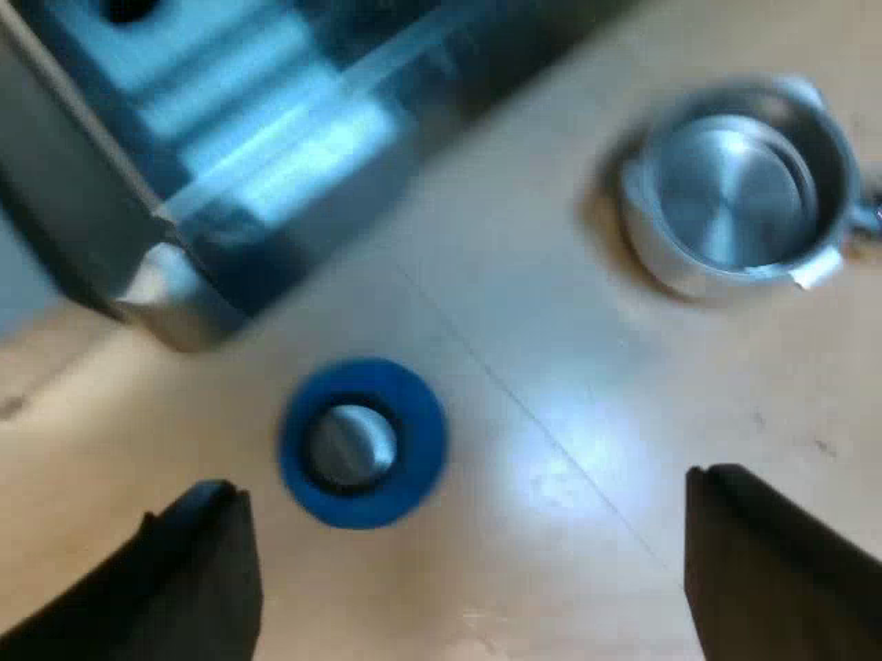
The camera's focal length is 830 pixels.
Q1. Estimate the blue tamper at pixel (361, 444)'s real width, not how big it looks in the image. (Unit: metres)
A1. 0.050 m

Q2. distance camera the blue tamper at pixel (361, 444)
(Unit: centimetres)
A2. 25.2 cm

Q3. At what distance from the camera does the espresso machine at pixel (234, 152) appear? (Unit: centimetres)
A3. 21.1 cm

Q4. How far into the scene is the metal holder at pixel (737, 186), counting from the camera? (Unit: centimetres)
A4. 25.2 cm

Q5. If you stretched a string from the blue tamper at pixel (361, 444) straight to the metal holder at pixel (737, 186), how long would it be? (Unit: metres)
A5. 0.137 m

